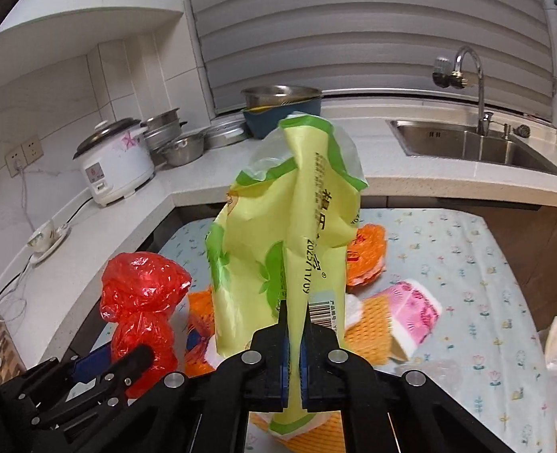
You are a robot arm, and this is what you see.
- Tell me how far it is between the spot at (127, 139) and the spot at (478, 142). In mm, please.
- 1178 millimeters.
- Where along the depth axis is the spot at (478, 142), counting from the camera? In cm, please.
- 66.3 centimeters.
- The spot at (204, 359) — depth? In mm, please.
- 255 millimeters.
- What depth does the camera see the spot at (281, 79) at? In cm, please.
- 90.4 centimeters.
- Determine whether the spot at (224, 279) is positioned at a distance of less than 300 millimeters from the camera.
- Yes.
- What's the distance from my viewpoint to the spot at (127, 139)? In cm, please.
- 60.0 centimeters.
